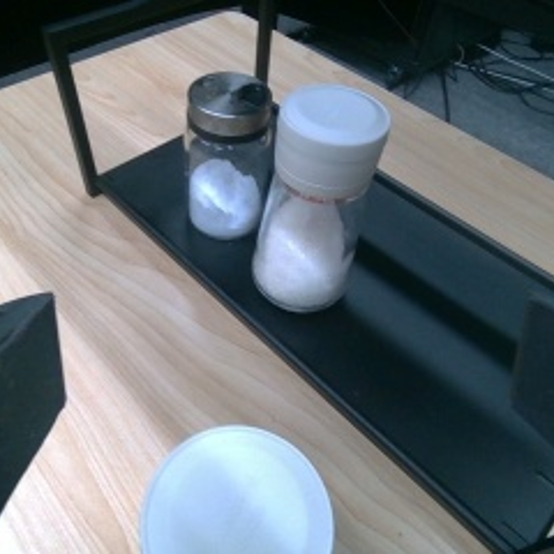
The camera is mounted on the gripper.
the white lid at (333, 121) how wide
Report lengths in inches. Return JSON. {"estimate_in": 2.0}
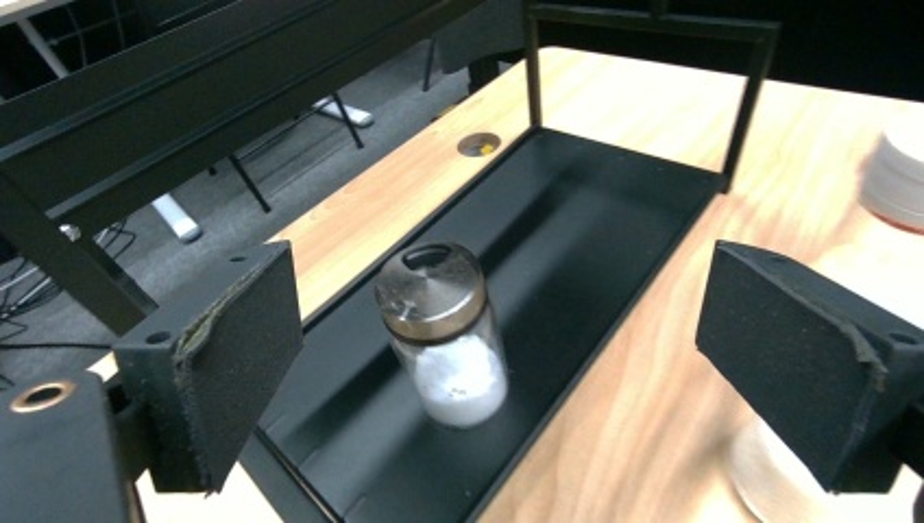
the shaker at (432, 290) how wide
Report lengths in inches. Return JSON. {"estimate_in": 2.0}
